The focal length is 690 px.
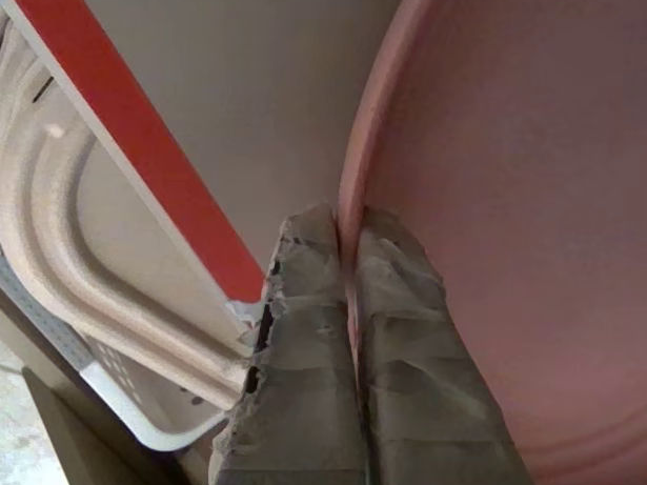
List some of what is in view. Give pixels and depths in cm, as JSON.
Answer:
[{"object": "dish", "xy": [645, 179], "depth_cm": 18.8}]

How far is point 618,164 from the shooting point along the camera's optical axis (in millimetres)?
181

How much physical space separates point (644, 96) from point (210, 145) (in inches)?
4.44

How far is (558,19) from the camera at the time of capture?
153 millimetres

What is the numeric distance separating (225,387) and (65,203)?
9.8 cm

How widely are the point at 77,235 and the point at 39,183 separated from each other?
21mm

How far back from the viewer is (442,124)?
147 mm

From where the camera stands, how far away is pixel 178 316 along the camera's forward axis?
0.251 meters

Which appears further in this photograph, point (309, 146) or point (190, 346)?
point (190, 346)

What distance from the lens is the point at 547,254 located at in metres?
0.179

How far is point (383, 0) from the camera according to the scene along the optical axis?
0.461 feet

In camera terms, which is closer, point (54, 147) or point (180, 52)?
point (180, 52)

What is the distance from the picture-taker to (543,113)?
0.162 metres

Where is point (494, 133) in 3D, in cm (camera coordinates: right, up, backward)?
(3.8, 2.5, -15.7)

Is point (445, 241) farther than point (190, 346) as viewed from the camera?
No

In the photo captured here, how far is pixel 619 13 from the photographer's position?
162 millimetres

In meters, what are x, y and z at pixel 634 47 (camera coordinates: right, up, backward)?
(0.074, 0.046, -0.169)
